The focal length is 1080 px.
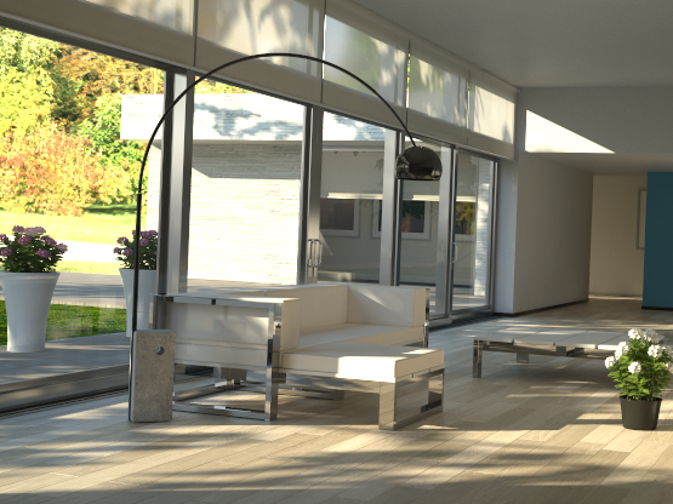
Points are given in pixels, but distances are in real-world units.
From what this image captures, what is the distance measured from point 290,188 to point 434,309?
386cm

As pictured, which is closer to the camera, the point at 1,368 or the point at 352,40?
the point at 1,368

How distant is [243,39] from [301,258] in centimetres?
195

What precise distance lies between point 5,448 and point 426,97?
696 centimetres

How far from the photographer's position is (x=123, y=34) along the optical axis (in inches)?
257

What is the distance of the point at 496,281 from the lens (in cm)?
1421

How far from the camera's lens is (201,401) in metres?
6.52

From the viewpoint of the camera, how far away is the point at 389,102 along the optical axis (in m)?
10.2

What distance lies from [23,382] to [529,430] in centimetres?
279

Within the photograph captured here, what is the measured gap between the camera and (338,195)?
9.46 m

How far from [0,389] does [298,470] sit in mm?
2077

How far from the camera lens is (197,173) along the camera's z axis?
7438 mm

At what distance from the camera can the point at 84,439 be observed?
209 inches

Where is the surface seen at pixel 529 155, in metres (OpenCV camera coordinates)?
(2.64, -1.32, 14.55)

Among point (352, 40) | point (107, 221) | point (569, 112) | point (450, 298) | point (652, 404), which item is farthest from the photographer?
point (569, 112)

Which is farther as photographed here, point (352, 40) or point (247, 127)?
point (352, 40)

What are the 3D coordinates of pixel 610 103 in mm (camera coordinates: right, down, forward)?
(3520, -1913, 13545)

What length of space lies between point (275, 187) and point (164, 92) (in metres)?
1.49

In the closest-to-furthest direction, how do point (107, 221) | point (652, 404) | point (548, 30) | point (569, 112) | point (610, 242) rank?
1. point (652, 404)
2. point (107, 221)
3. point (548, 30)
4. point (569, 112)
5. point (610, 242)

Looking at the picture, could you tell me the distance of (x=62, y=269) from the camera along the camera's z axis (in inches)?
252

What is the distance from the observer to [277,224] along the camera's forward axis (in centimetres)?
848

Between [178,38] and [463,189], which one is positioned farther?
[463,189]

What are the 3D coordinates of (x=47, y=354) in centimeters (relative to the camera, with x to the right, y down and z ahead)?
(-163, 58, 631)
